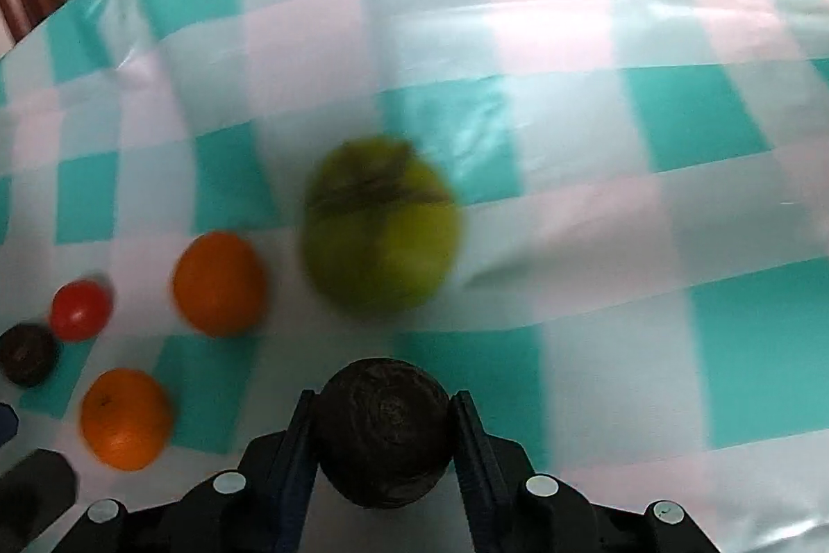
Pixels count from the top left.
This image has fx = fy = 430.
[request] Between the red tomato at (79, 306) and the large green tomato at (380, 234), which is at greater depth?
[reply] red tomato
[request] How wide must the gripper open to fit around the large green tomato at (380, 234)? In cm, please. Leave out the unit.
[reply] 5.3
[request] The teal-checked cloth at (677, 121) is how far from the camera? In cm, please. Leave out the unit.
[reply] 13.5
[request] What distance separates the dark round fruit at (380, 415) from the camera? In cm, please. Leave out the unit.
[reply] 10.3
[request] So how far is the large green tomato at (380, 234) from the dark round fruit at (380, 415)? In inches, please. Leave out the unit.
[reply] 2.2
